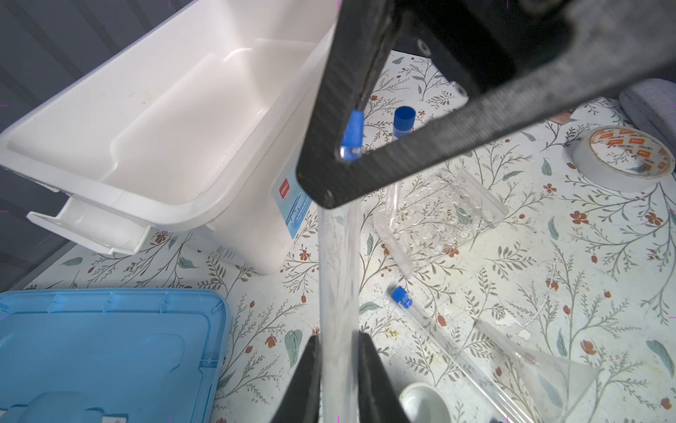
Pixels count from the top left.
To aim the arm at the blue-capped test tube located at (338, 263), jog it 0.001 m to the right and 0.033 m up.
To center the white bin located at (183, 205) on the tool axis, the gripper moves 0.091 m to the left and 0.028 m up.
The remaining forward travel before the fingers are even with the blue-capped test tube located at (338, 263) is 0.009 m.
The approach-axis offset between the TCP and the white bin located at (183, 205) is 0.068 m.
